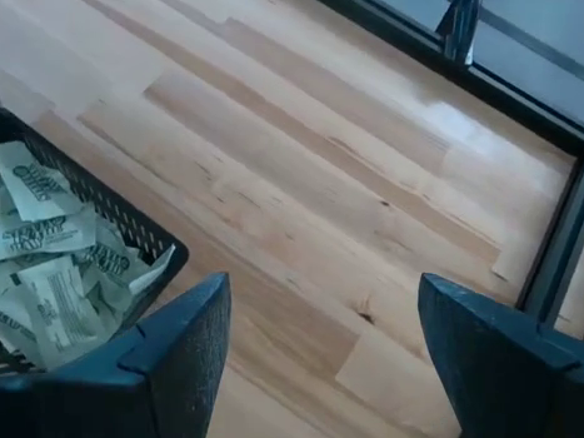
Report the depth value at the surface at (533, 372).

6.3 centimetres

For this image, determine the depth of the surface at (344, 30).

37.7 centimetres

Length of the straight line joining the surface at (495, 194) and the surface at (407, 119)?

9.7 centimetres

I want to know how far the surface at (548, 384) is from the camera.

6.0 centimetres

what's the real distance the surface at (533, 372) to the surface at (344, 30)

37.2 centimetres

